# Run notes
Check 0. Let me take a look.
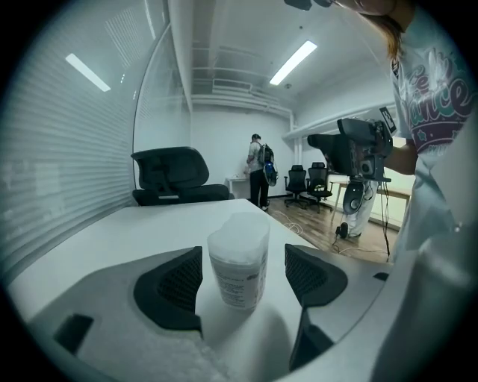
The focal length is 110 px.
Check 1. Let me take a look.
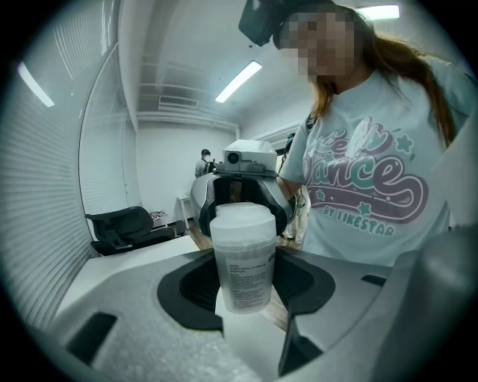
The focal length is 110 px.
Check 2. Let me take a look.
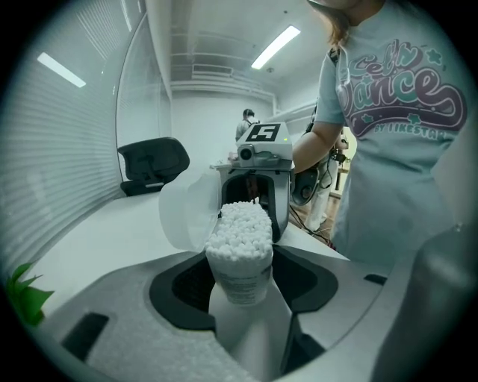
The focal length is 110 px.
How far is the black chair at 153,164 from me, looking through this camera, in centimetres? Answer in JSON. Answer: {"result_cm": 41}
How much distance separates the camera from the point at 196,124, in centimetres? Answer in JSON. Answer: {"result_cm": 255}
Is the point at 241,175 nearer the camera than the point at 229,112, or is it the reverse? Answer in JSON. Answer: {"result": "point at 241,175"}
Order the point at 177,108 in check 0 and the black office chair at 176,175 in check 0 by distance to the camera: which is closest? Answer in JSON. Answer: {"result": "black office chair at 176,175 in check 0"}
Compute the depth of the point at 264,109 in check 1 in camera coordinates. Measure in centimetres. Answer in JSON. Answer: {"result_cm": 291}
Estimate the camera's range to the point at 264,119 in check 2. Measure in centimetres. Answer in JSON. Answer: {"result_cm": 331}
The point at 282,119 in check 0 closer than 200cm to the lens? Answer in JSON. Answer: {"result": false}
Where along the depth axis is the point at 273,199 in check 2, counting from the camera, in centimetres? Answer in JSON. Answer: {"result_cm": 13}
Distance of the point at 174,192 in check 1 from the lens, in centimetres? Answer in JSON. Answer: {"result_cm": 269}
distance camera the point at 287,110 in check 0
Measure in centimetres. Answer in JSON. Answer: {"result_cm": 285}
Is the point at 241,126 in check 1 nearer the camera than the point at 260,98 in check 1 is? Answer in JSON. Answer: {"result": false}
